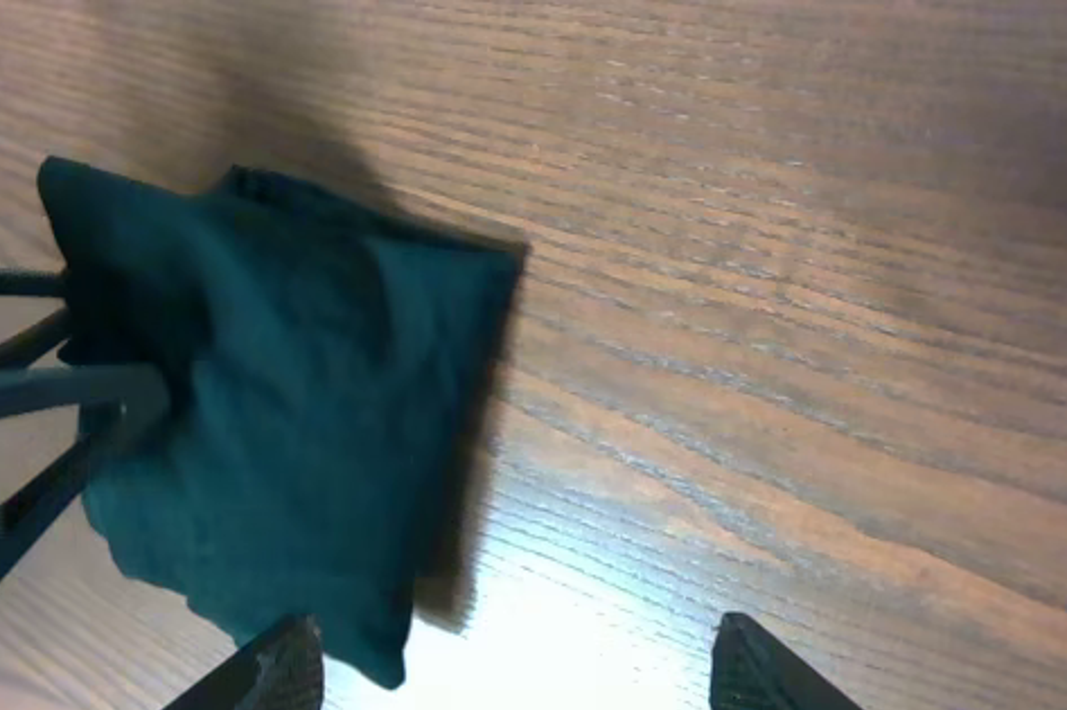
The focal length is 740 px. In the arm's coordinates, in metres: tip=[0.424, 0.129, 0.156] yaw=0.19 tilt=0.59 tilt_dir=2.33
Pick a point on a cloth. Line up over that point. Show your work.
Cloth: at (314, 314)
Going straight down, the gripper lands at: (684, 534)
Gap right in the image ≈ -0.118 m
Gap up in the image ≈ 0.075 m
Image right, in the arm's axes = (cos(yaw), sin(yaw)) = (cos(0.19), sin(0.19)) = (0.982, 0.189)
Image up, in the arm's axes = (-sin(yaw), cos(yaw)) = (-0.189, 0.982)
Move = gap right × image right + gap up × image up = -0.118 × (0.982, 0.189) + 0.075 × (-0.189, 0.982) = (-0.130, 0.051) m
Goal = tip + move = (0.424, 0.129) + (-0.130, 0.051) = (0.294, 0.180) m
Length of the move = √((-0.130)² + 0.051²) = 0.140 m
Lined up already (within 0.02 m)? 0.140 ≥ 0.02, so no
